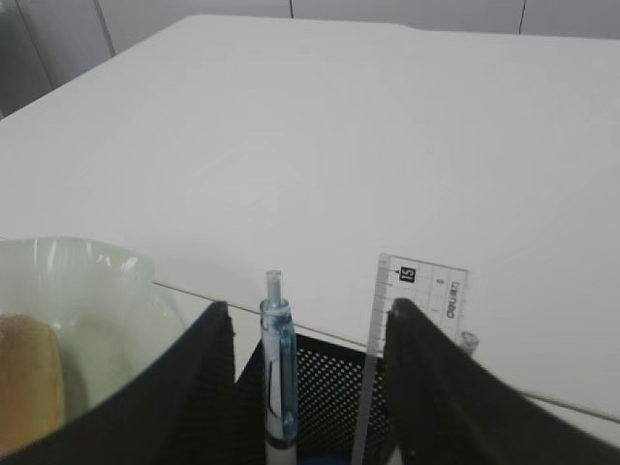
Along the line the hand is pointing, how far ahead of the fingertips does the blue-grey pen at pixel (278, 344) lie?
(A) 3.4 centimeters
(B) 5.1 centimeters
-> A
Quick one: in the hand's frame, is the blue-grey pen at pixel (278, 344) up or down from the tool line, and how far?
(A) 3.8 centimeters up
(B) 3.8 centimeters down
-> B
